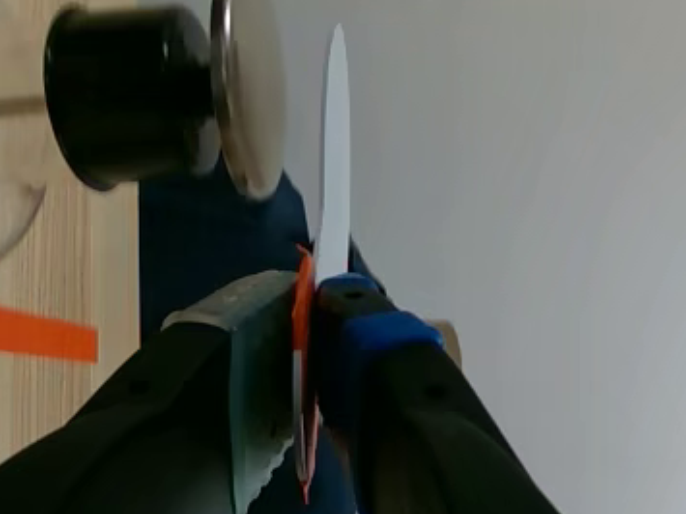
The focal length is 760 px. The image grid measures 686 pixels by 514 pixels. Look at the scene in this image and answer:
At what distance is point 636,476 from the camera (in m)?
1.251

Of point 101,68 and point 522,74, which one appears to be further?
point 522,74

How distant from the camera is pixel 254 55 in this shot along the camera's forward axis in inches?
5.88

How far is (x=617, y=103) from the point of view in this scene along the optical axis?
0.893m

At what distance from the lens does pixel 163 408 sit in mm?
85

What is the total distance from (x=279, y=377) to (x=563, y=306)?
995 mm

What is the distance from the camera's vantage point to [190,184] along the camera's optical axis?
1.945 feet

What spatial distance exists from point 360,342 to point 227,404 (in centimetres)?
1.9

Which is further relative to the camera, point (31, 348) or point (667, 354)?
point (667, 354)

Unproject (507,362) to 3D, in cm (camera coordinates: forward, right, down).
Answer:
(112.2, 24.7, 15.8)

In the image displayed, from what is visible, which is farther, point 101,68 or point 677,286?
point 677,286

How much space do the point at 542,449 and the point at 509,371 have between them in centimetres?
18.7

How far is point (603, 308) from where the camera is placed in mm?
1057

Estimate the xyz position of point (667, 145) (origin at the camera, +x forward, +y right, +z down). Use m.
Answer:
(0.920, 0.402, -0.138)

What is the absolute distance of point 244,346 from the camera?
0.104 metres

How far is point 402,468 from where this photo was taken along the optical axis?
0.086 meters

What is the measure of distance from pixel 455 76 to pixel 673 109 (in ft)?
0.881
